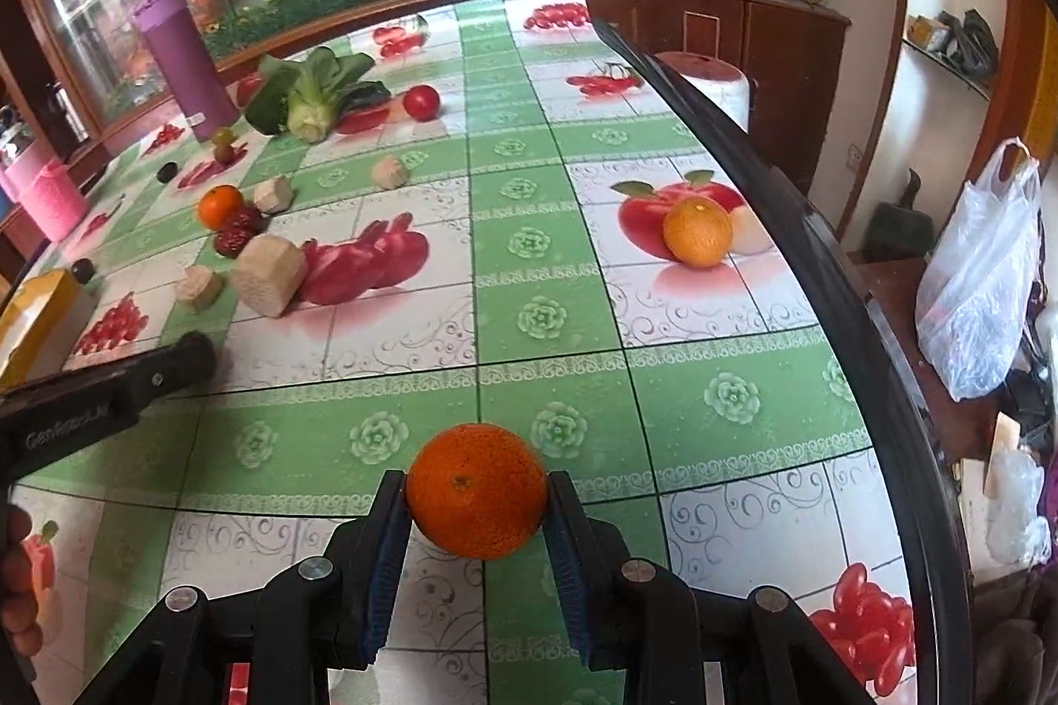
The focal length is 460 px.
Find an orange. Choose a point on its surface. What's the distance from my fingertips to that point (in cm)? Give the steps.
Where the fingertips would meet: at (474, 490), depth ≈ 12.9 cm
Orange: at (479, 490), depth ≈ 10.2 cm
Ahead = object depth - fingertip depth = 10.2 - 12.9 = -2.7 cm
Right of the fingertips ≈ 0.1 cm
Down from the fingertips ≈ -0.8 cm
Total distance = sqrt(ahead^2 + right^2 + down^2) = sqrt((-2.7)^2 + 0.1^2 + (-0.8)^2) = 2.8 cm
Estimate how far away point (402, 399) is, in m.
0.18
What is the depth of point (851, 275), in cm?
16.6
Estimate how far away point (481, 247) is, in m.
0.22
